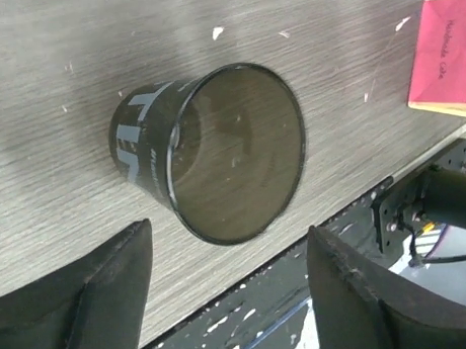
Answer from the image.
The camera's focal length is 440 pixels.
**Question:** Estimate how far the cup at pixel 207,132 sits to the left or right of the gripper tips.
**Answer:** Left: 15 millimetres.

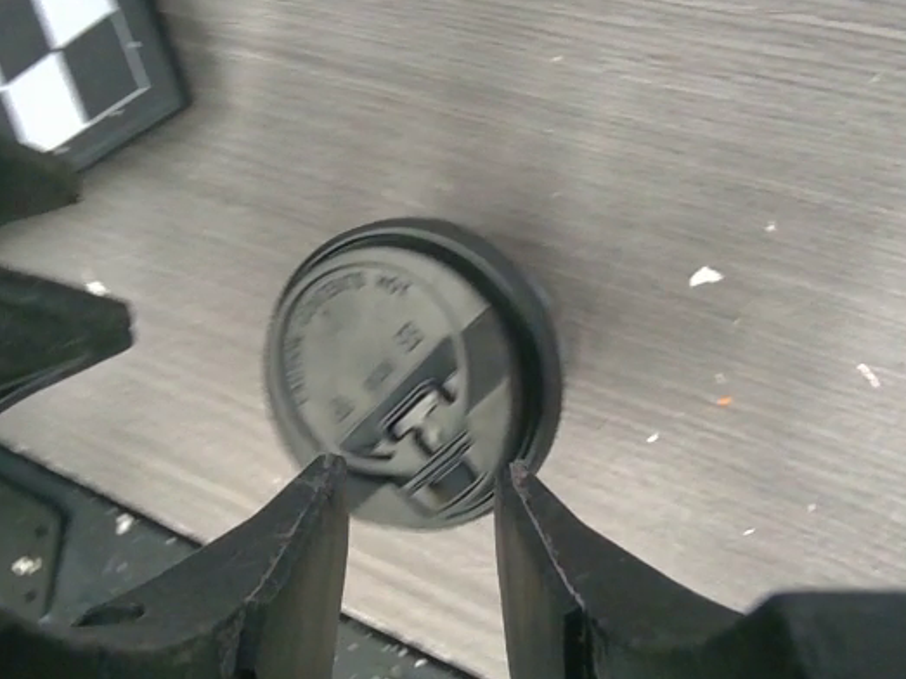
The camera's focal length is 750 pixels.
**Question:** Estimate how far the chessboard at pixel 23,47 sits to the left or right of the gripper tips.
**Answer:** Left: 180 millimetres.

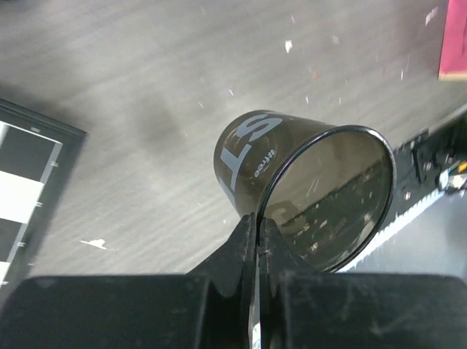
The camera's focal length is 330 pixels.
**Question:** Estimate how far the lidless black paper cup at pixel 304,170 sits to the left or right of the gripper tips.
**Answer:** Right: 27 millimetres.

